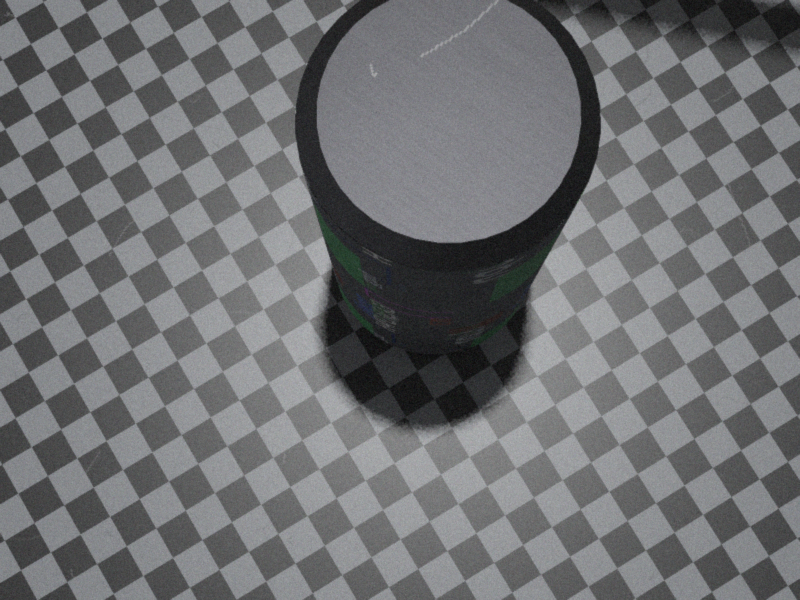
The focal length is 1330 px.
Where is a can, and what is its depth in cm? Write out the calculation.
Pixel: (444, 160)
Edge pixels: (304, 177), (590, 177)
Span in the image = 590 - 304 = 286 px
Actual span ≈ 4.9 cm
Depth = focal length * actual span / span in the image = 1330 * 4.9 / 286 = 22.8 cm
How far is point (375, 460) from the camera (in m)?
0.350
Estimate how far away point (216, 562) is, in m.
0.347
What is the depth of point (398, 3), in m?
0.229
